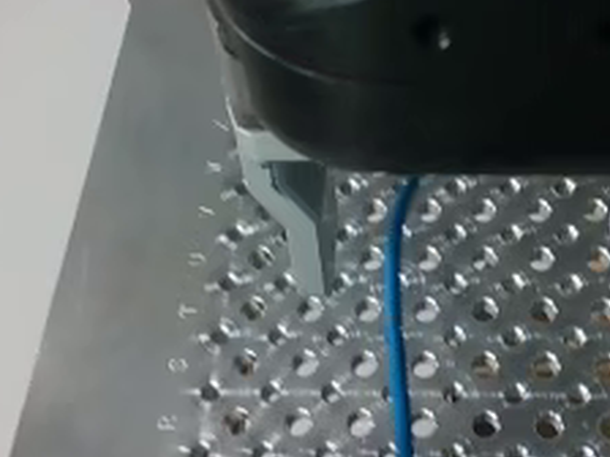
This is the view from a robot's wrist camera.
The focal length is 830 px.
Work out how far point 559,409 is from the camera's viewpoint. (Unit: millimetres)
~252 millimetres
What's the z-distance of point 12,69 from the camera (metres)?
~0.381 metres
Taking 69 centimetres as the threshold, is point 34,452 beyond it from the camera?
no
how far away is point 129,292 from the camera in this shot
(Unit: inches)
~11.9 inches
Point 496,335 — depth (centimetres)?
~26.8 centimetres
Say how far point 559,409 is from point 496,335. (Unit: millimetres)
~31 millimetres
